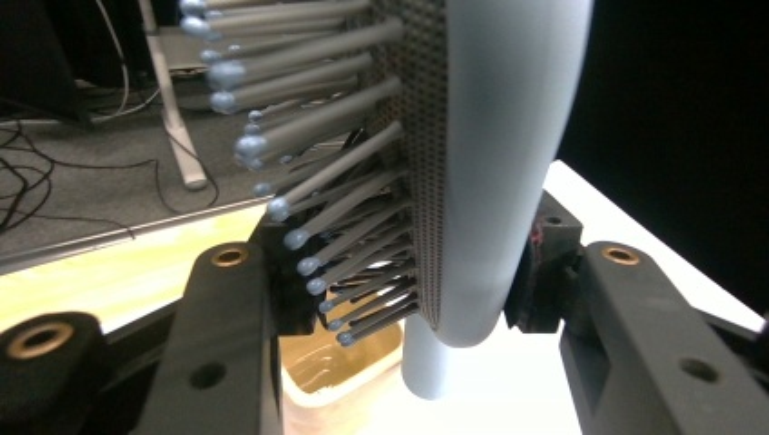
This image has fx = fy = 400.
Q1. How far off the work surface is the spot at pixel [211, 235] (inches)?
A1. 0.0in

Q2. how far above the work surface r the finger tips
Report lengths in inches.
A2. 9.9in

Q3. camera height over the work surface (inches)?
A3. 12.7in

